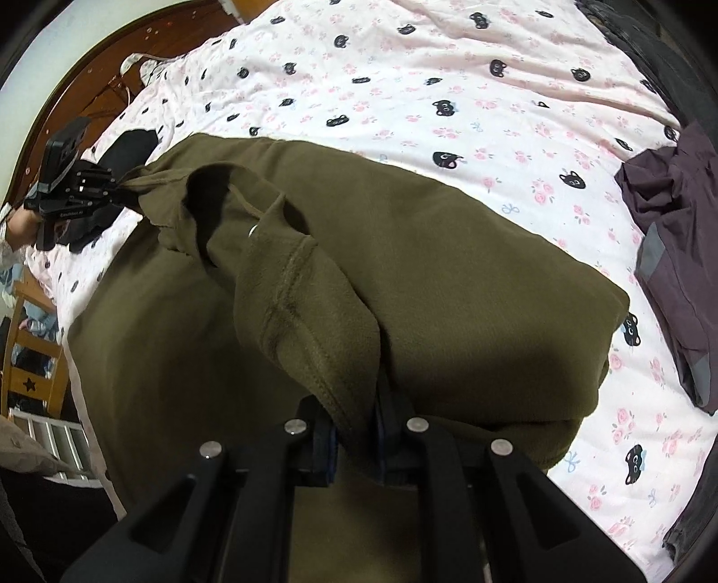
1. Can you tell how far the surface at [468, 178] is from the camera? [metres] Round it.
Estimated at 0.22 metres.
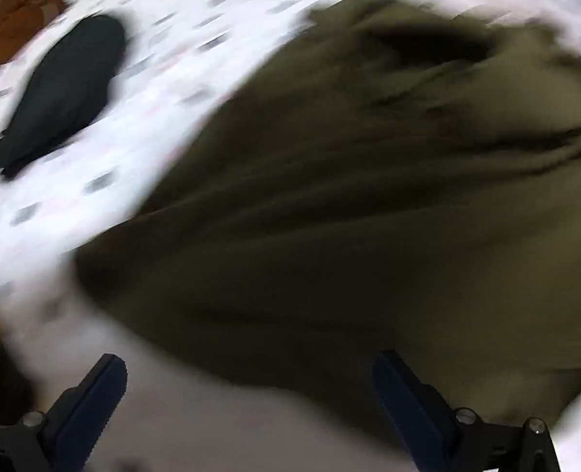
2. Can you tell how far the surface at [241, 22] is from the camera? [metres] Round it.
Estimated at 0.40 metres.
